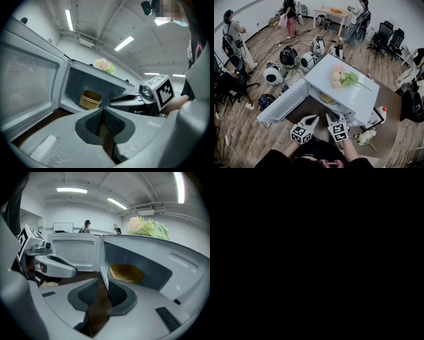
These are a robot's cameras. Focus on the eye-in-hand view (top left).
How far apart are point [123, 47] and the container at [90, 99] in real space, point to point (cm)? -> 399.1
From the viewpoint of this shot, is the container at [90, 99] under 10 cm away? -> No.
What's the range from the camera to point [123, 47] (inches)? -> 115.1
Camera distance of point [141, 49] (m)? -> 2.359
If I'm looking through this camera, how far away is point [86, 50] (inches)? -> 117.8
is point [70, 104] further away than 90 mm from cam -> Yes.
